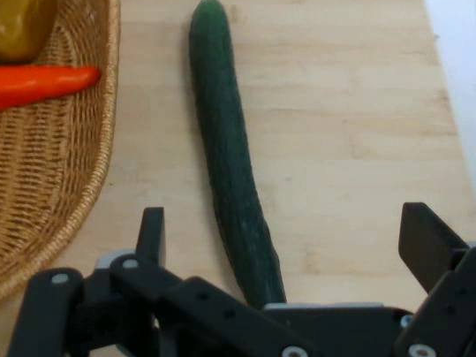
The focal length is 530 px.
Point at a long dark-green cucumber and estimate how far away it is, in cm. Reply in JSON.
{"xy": [230, 161], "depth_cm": 40.3}
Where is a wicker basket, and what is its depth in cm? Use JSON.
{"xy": [7, 239], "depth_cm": 39.7}
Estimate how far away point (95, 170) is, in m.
0.347
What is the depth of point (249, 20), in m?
0.514
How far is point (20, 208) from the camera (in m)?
0.409
